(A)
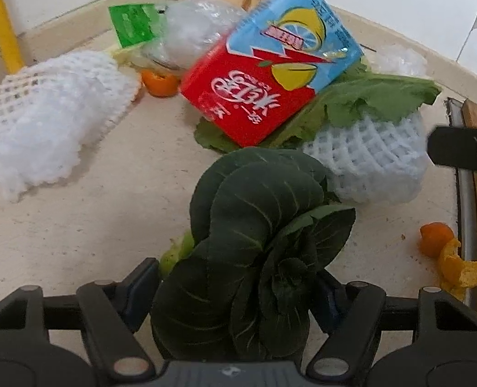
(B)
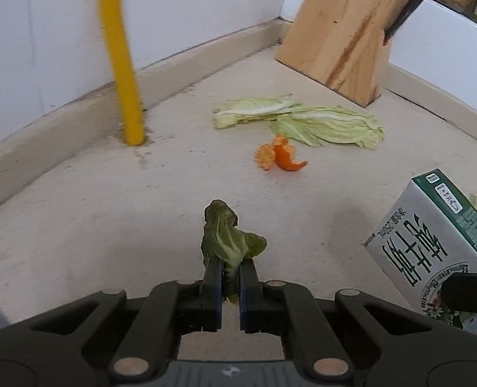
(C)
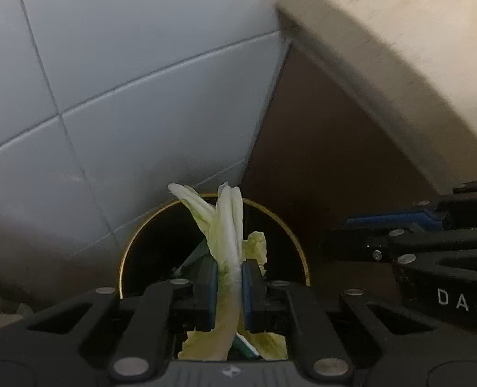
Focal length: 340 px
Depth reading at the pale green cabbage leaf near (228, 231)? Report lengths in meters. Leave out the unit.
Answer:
0.155
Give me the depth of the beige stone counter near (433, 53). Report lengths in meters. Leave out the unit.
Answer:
0.216
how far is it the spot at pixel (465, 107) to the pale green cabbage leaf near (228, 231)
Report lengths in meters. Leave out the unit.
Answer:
0.183
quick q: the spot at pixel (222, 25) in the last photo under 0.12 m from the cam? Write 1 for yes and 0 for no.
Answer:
0
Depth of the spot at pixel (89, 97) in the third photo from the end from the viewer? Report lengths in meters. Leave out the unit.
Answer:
0.201
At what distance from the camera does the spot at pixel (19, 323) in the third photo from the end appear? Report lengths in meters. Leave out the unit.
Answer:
0.075
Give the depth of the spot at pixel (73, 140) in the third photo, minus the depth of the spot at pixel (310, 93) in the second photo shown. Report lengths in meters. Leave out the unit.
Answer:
-0.194
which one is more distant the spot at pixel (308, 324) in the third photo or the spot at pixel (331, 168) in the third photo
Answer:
spot at pixel (331, 168) in the third photo
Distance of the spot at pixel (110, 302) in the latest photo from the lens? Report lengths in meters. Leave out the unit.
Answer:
0.085
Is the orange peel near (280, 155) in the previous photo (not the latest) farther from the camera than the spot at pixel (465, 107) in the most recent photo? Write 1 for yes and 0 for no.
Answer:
1
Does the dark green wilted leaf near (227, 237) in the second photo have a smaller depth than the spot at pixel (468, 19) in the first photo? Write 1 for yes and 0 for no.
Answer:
1
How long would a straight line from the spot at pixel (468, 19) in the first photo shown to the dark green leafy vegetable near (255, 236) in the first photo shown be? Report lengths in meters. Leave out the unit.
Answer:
0.503
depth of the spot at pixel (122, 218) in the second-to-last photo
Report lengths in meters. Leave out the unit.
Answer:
0.240
